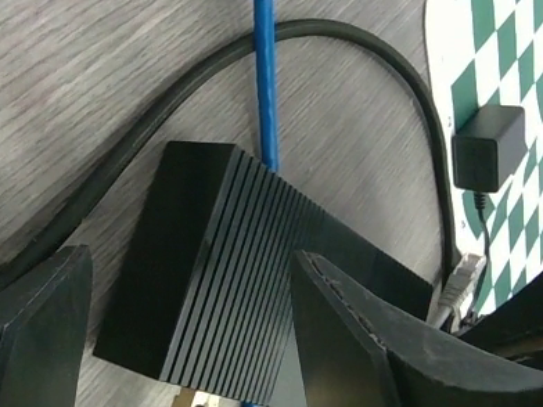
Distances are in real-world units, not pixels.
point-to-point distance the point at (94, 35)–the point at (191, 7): 3.8 centimeters
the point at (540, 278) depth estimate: 22.9 centimeters
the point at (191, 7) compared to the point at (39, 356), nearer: The point at (39, 356)
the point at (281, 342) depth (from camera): 19.0 centimeters
